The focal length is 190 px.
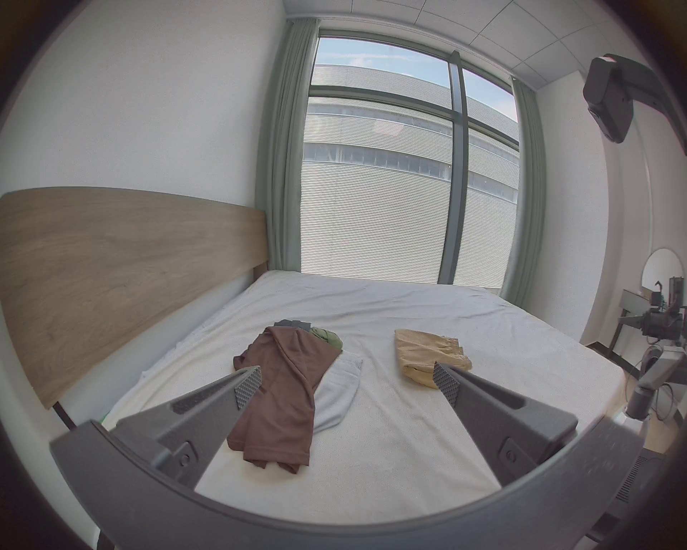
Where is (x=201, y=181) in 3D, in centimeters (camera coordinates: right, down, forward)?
(-62.6, -41.5, 63.6)

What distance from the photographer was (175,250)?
49.6 centimetres

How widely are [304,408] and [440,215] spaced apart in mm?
1772

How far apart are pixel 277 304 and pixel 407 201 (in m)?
1.342

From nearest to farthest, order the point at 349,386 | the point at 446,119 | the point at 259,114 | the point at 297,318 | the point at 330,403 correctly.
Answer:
the point at 330,403, the point at 349,386, the point at 297,318, the point at 259,114, the point at 446,119

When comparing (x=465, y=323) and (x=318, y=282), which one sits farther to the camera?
(x=318, y=282)

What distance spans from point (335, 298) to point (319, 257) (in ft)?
2.046

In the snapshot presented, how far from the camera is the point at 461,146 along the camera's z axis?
1297 mm

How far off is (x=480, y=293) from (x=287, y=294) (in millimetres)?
1519

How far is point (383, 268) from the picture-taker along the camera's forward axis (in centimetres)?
163.2

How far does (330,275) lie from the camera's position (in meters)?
1.612

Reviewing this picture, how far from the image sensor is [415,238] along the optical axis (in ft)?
5.217

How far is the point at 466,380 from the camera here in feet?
0.206

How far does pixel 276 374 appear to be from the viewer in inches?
16.04

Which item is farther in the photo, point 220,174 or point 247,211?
point 247,211

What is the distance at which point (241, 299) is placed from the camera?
2.800ft

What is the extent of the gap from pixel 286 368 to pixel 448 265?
163.8 cm

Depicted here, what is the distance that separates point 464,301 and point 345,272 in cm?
97.5

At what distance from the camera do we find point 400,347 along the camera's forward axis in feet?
1.869

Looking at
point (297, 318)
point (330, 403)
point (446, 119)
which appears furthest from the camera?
point (446, 119)

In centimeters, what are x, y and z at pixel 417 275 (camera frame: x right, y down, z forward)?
(69.0, -0.2, 167.6)

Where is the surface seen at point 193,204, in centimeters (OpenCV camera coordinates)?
(-58.5, -28.0, 57.3)

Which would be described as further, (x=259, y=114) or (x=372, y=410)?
(x=259, y=114)
